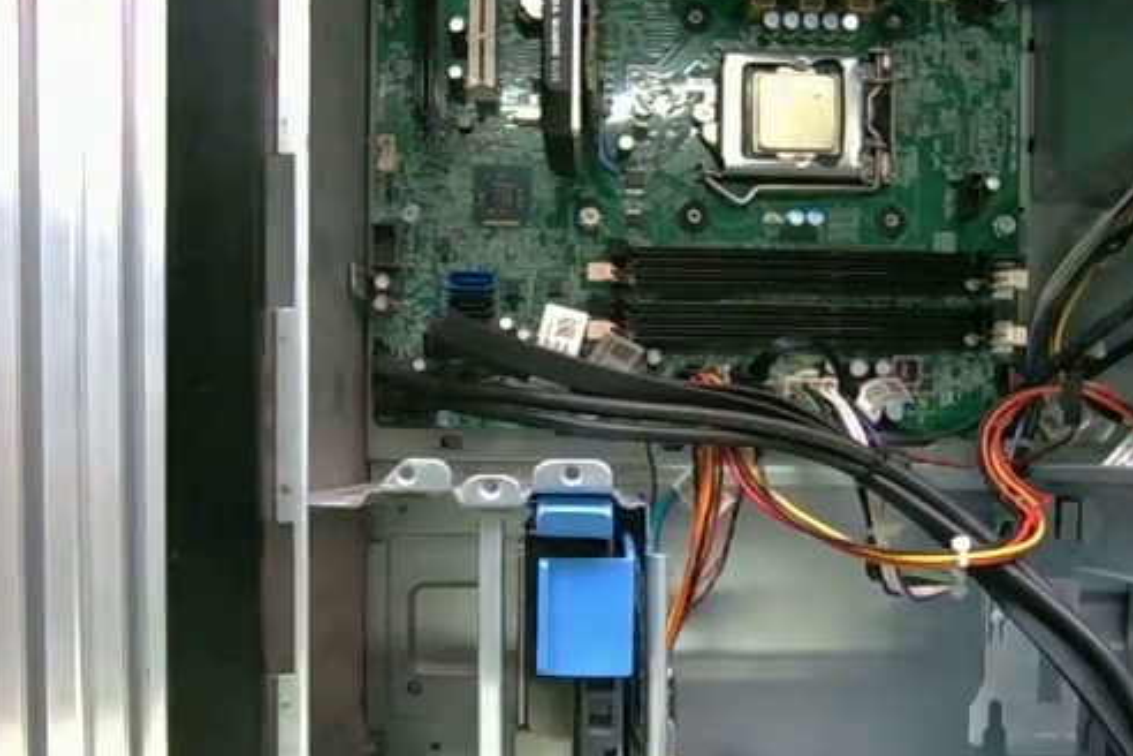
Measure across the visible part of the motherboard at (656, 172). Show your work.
Actual span ≈ 24.4 cm
Opposite edges: (374, 172), (1019, 172)
Span in the image = 1019 - 374 = 645 px
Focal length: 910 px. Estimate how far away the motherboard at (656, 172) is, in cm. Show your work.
Distance = focal length × actual span / span in the image = 910 × 24.4 / 645 = 34.4 cm
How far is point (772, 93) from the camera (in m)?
0.336
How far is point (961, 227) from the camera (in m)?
0.345
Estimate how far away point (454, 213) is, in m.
0.339
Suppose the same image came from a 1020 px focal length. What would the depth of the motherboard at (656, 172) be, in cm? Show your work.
Distance = focal length × actual span / span in the image = 1020 × 24.4 / 645 = 38.6 cm
